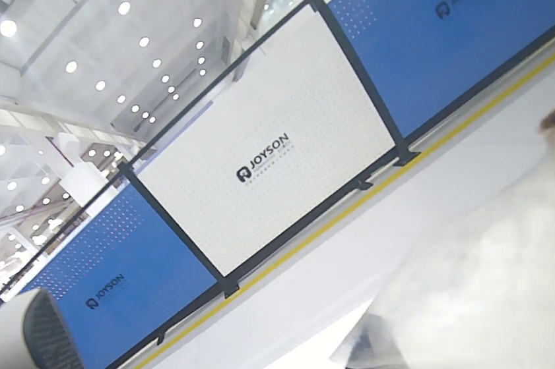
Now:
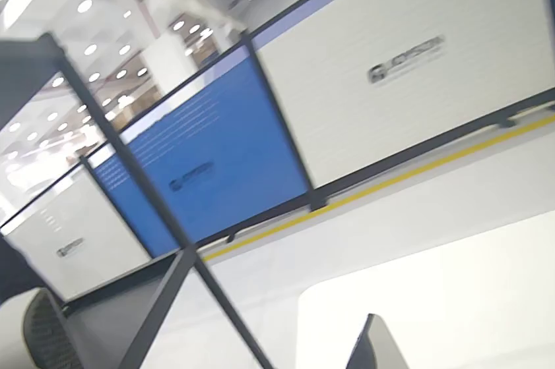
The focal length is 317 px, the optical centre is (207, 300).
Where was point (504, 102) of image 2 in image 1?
[357, 170]
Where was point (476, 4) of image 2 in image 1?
[313, 98]
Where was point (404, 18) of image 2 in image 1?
[256, 125]
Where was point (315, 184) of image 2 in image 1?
[222, 273]
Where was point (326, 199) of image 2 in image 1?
[237, 283]
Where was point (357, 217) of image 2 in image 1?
[265, 296]
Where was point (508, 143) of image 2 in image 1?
[372, 201]
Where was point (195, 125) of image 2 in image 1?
[100, 244]
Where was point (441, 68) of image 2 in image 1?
[298, 157]
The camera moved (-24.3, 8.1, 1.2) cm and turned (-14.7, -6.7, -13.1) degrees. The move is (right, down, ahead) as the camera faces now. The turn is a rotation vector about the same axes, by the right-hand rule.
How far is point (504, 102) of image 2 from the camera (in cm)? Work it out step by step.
In image 1: (357, 170)
Lens distortion: too large to triangulate
Depth ≈ 162.9 cm
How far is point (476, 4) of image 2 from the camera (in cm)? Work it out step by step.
In image 1: (313, 98)
Lens distortion: too large to triangulate
Depth ≈ 140.9 cm
